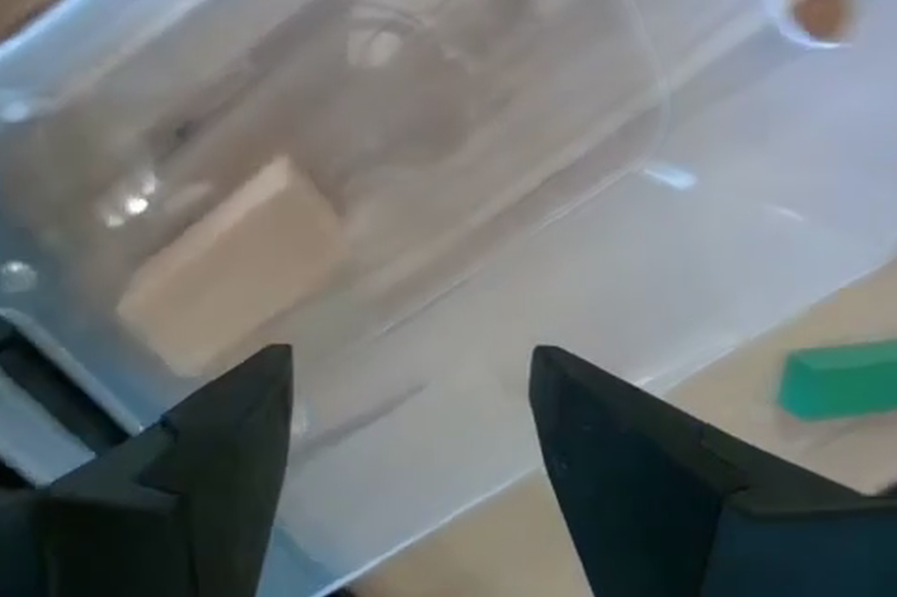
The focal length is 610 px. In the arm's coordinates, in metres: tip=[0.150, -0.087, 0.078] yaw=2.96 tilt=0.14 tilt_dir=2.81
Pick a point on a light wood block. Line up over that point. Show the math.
Light wood block: at (229, 265)
Spot straight below the gripper: (358, 224)
Offset right in the picture: about -0.040 m
Offset up in the picture: about 0.000 m
Picture right, in the arm's axes = (cos(yaw), sin(yaw)) = (cos(2.96), sin(2.96)) = (-0.984, 0.181)
Picture up, in the arm's axes = (-sin(yaw), cos(yaw)) = (-0.181, -0.984)
Move = offset right * picture right + offset up * picture up = -0.040 * (-0.984, 0.181) + 0.000 * (-0.181, -0.984) = (0.039, -0.007) m
Target = tip + move = (0.150, -0.087) + (0.039, -0.007) = (0.189, -0.094) m
Length of the move = sqrt(0.039^2 + (-0.007)^2) = 0.040 m
Already lined up (within 0.02 m)? 0.040 >= 0.02, so no
